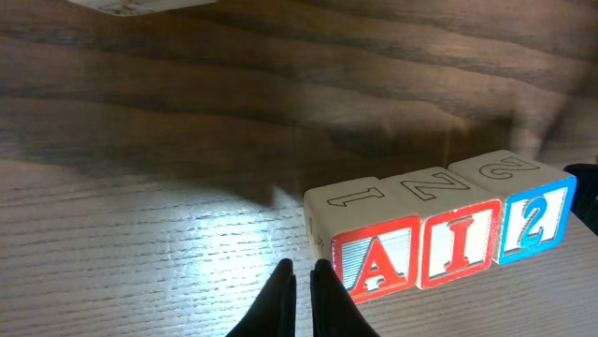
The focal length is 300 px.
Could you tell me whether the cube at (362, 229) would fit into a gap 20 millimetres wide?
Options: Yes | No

No

